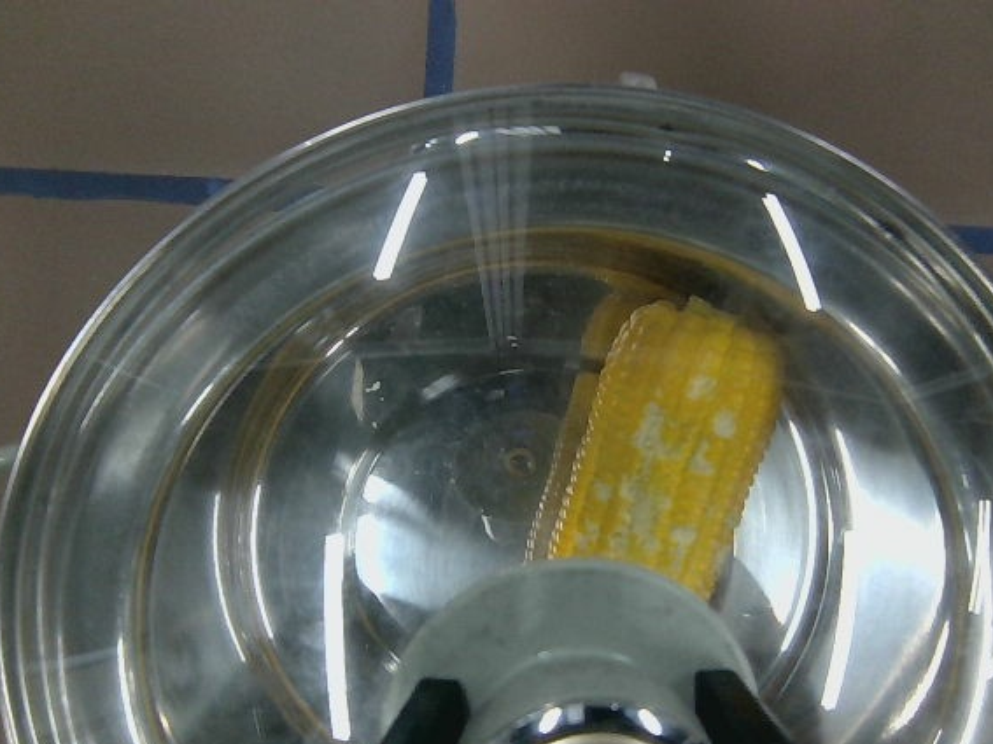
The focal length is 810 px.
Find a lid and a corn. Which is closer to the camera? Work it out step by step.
Lid: at (293, 436), depth ≈ 25.3 cm
Corn: at (682, 415), depth ≈ 21.7 cm
Comparison: 21.7 < 25.3
Answer: corn
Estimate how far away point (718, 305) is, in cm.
21.1
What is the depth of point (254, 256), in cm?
17.8
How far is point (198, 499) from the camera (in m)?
0.216
